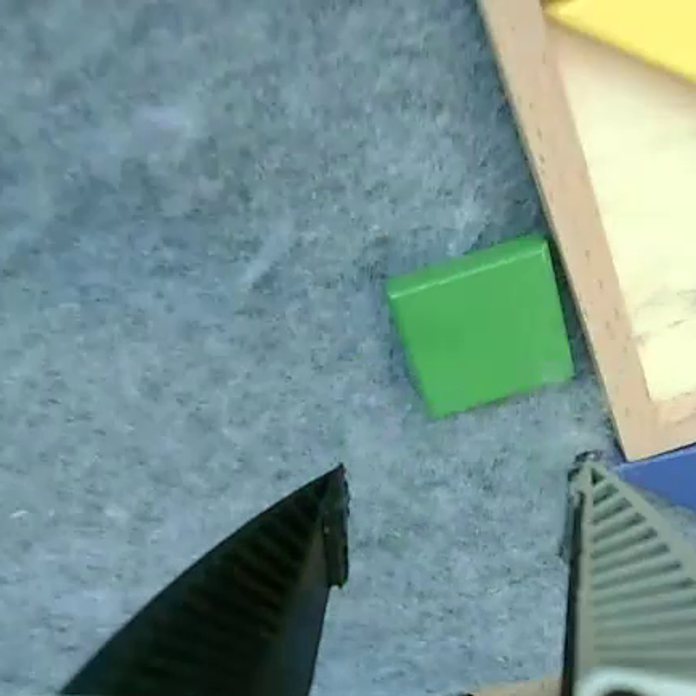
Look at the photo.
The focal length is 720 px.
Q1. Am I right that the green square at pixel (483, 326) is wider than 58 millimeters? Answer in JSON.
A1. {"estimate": false}

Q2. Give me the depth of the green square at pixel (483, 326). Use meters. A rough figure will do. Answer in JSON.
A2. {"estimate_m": 0.16}

